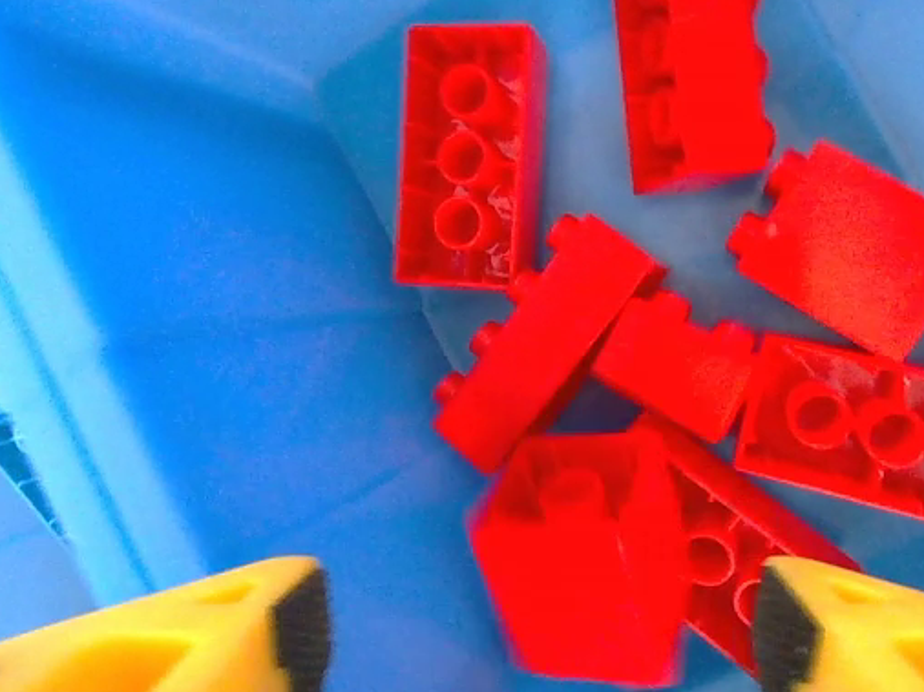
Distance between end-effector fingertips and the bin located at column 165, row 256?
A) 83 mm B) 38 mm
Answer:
A
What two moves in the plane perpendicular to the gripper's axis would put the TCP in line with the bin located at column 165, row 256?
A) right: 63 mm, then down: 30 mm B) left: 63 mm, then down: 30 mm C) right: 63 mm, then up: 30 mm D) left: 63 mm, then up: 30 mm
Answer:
D
